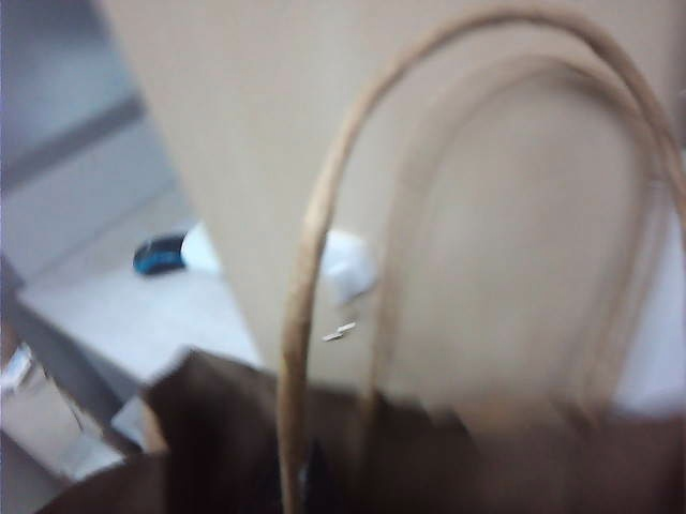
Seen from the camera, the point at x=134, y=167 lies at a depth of 78.4 cm.
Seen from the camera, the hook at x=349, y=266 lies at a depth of 19.7 cm.
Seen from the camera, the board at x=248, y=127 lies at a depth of 18.9 cm.
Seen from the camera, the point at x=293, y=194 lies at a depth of 19.7 cm.
